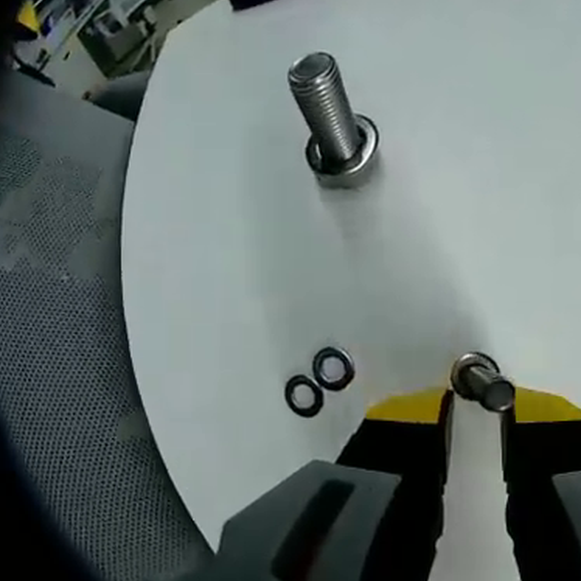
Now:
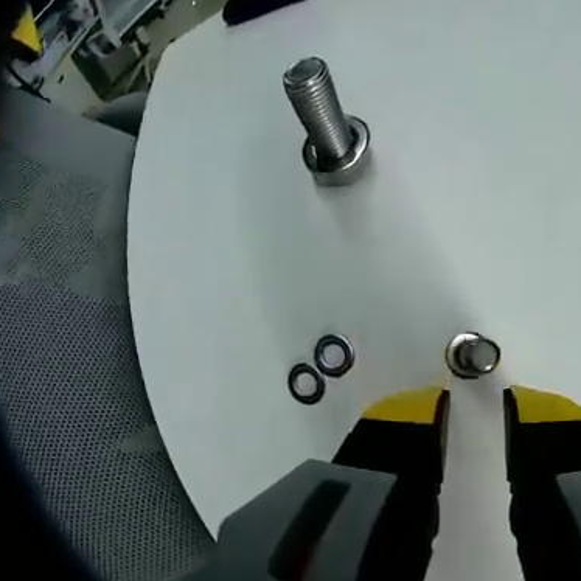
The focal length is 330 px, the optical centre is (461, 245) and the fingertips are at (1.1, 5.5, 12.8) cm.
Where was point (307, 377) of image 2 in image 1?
[305, 389]
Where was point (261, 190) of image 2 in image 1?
[261, 188]
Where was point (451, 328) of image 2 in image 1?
[456, 336]
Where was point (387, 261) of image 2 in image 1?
[392, 267]
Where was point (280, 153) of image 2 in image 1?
[283, 149]
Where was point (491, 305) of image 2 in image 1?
[496, 312]
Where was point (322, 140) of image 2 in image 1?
[328, 141]
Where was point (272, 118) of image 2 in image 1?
[275, 110]
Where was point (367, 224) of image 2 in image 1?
[372, 229]
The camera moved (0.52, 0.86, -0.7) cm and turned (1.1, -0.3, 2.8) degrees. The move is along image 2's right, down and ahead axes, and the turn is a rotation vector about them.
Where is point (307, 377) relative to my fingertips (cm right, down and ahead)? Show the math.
Same point in image 1: (305, 389)
Lens distortion: too large to triangulate
Depth by eye ≈ 12.9 cm
Right of the camera ≈ -7.0 cm
Down from the camera ≈ 6.0 cm
Offset = (right, down, depth) - fingertips = (-7.0, 6.0, 12.9) - (1.1, 5.5, 12.8) = (-8.1, 0.5, 0.1) cm
Would closing now pinch that exact spot? no
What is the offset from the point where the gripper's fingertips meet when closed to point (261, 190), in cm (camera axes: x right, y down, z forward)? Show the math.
Same point in image 1: (261, 188)
Lens distortion: too large to triangulate
Depth by eye ≈ 16.1 cm
Right of the camera ≈ -11.4 cm
Down from the camera ≈ -3.2 cm
Offset = (right, down, depth) - fingertips = (-11.4, -3.2, 16.1) - (1.1, 5.5, 12.8) = (-12.5, -8.7, 3.3) cm
Would closing now pinch that exact spot? no
